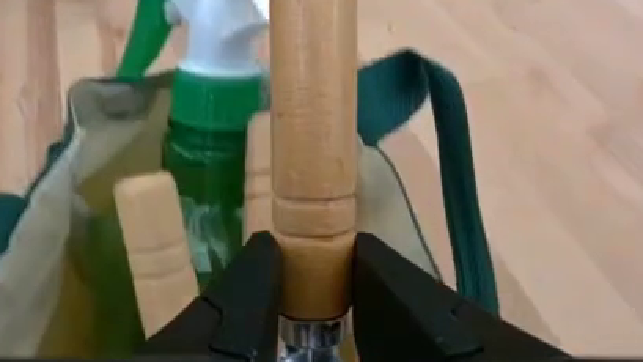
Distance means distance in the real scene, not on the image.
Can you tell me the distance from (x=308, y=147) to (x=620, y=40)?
43.0 centimetres

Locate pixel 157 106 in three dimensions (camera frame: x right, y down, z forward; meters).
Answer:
(-0.057, -0.026, 0.170)

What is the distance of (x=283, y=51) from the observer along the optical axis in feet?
0.310

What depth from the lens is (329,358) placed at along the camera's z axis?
0.108m

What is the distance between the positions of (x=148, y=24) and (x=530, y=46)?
1.113 ft

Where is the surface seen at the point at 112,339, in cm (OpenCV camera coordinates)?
(-6.3, 4.7, 14.6)

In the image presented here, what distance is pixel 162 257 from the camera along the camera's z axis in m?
0.134

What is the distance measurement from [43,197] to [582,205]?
12.10 inches

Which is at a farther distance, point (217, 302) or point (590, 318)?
point (590, 318)

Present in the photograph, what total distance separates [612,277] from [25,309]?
0.968 feet

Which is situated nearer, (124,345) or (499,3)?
(124,345)

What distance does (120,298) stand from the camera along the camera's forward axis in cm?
14.7

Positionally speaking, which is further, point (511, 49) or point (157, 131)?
point (511, 49)

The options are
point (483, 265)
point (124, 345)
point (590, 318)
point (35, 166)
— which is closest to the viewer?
point (124, 345)

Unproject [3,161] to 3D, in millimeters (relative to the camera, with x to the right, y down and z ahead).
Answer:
(-224, -14, 329)

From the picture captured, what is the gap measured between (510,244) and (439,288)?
0.818 feet

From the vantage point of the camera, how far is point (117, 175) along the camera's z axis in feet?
0.513

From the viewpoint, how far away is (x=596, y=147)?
0.361 meters

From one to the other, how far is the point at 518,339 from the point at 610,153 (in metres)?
0.339

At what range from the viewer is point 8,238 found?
4.99 inches

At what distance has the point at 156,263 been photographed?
133mm

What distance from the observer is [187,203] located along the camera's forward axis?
0.529 ft

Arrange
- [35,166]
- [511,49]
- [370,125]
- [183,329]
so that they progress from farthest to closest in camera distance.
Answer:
1. [511,49]
2. [35,166]
3. [370,125]
4. [183,329]
